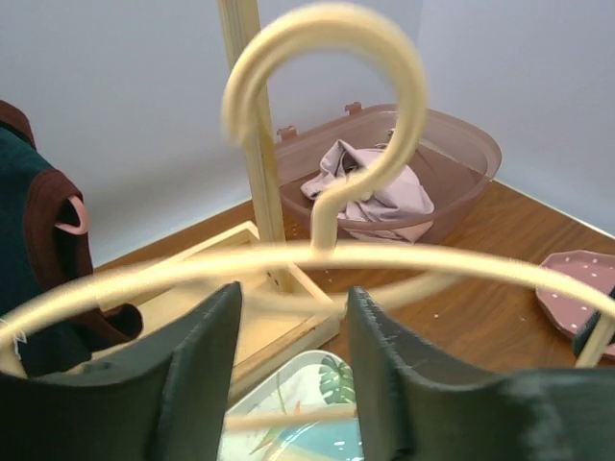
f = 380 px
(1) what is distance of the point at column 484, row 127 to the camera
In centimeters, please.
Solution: about 82.3 centimeters
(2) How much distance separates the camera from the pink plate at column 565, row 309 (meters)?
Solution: about 0.525 meters
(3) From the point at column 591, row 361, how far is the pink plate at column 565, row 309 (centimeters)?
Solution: about 37.0 centimeters
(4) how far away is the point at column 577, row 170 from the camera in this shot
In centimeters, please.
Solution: about 70.4 centimeters
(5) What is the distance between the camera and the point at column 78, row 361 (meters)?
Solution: about 0.373 meters
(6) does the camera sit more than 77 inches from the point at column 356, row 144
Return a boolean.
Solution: false
